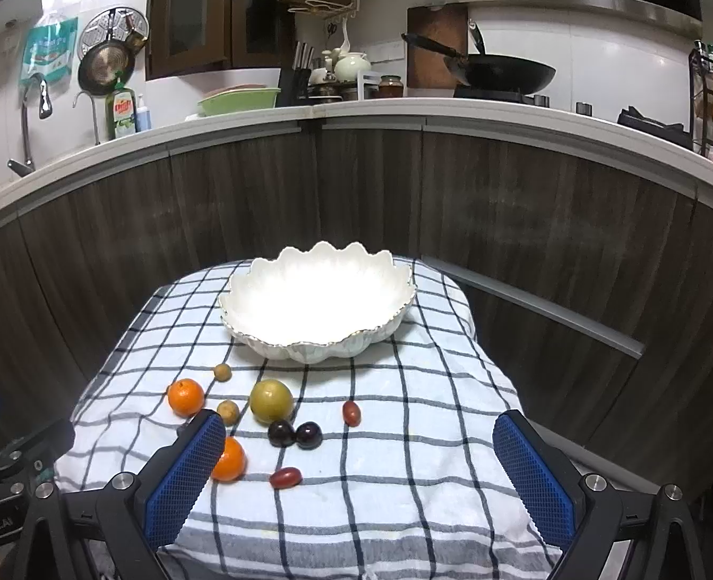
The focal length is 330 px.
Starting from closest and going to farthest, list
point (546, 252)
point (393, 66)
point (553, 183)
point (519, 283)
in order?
point (553, 183) → point (546, 252) → point (519, 283) → point (393, 66)

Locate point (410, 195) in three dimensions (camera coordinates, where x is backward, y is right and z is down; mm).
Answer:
(-773, 130, -233)

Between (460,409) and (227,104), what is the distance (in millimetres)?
1160

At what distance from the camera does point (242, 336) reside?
381mm

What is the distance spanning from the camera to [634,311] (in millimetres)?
466

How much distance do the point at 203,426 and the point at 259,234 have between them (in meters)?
0.879

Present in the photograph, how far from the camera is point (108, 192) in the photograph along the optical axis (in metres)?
0.557

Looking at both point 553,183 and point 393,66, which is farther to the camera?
point 393,66

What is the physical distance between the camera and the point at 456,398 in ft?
1.131

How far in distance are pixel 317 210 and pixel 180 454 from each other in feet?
3.338

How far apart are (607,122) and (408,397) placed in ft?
1.785

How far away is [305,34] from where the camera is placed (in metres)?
1.242

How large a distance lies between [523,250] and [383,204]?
38.4cm

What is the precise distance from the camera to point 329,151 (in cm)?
90.4

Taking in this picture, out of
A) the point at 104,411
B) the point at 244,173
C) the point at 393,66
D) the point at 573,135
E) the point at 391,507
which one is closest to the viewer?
the point at 391,507

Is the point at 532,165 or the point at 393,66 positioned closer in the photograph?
the point at 532,165

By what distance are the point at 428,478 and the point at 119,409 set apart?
0.384 meters

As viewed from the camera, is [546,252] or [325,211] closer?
[546,252]

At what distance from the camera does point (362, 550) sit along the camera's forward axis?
0.664 feet

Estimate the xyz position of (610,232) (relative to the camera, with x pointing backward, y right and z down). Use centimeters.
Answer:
(-46.1, 46.5, -11.6)

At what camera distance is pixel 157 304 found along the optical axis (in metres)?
0.553

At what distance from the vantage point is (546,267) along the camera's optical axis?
1.942 ft

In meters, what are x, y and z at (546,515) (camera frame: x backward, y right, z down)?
(-0.060, 0.051, 0.059)
